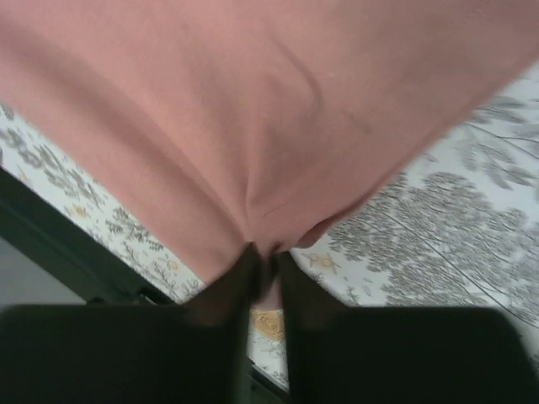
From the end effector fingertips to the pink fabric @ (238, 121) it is 6.9 centimetres.
